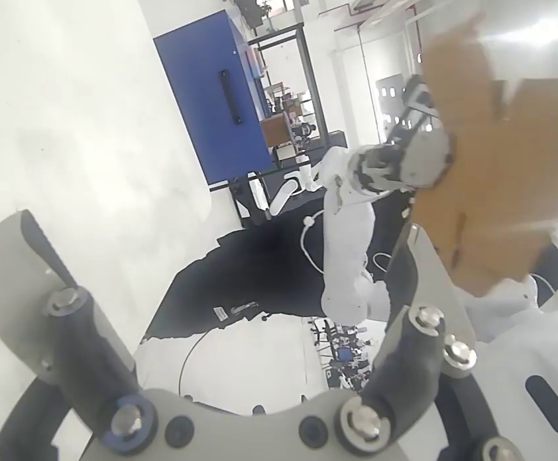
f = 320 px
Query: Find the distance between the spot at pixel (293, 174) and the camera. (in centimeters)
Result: 371.5
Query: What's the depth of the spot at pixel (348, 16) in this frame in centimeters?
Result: 674.3
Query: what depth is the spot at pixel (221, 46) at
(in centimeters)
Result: 74.5
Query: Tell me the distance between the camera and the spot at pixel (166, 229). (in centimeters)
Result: 48.8
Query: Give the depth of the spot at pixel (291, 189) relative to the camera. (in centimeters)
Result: 363.5
